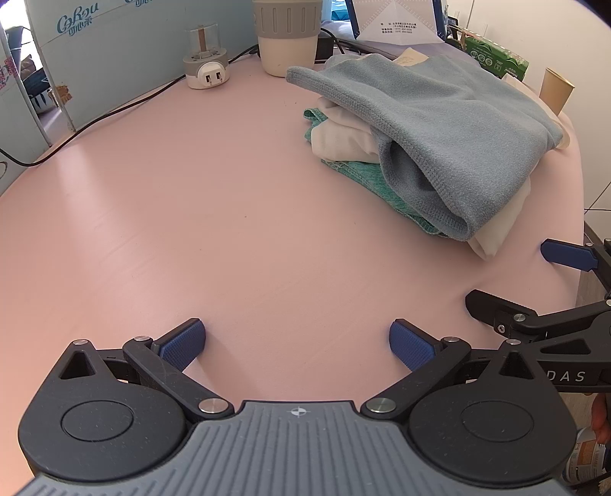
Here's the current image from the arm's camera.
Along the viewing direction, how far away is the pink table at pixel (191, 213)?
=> It's 18.9 centimetres away.
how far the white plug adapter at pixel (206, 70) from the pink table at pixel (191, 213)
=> It comes to 19.8 centimetres.
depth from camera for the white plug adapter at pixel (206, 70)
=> Estimated at 26.5 centimetres.
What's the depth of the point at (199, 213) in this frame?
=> 18.9 centimetres, roughly.
